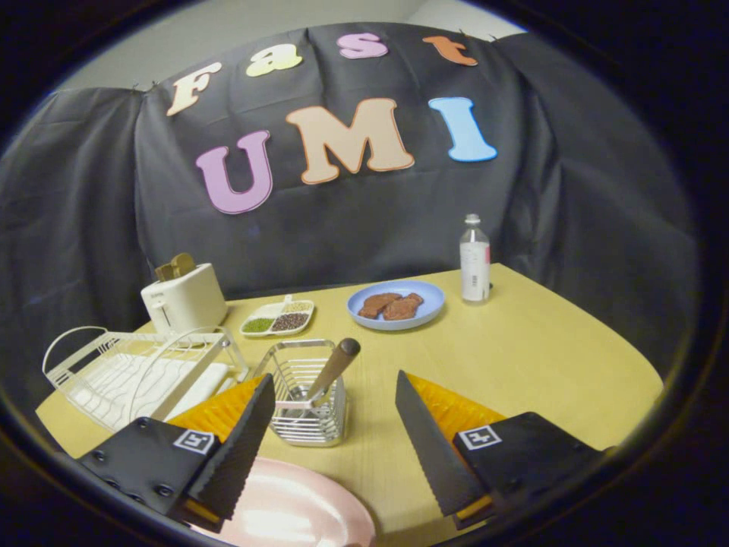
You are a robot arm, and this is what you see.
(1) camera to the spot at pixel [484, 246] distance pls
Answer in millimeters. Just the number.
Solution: 434
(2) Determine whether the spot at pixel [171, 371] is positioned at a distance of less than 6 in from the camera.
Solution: no
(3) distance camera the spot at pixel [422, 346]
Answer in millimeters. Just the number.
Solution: 371
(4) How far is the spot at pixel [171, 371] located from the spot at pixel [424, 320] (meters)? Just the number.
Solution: 0.47
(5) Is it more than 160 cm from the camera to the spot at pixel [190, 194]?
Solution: no
